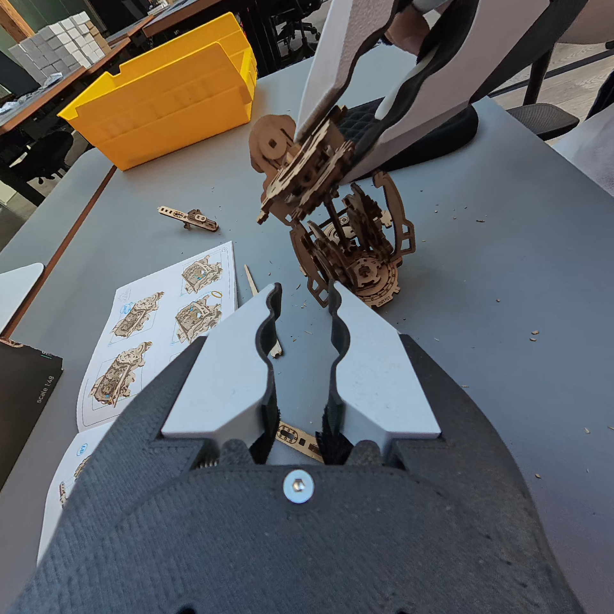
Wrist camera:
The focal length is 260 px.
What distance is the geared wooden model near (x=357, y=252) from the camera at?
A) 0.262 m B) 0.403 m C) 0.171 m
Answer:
C)
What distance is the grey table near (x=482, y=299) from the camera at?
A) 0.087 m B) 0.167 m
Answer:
B)
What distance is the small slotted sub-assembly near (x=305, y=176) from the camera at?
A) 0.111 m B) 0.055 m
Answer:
A)
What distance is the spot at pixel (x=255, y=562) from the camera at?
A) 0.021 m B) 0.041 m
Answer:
B)
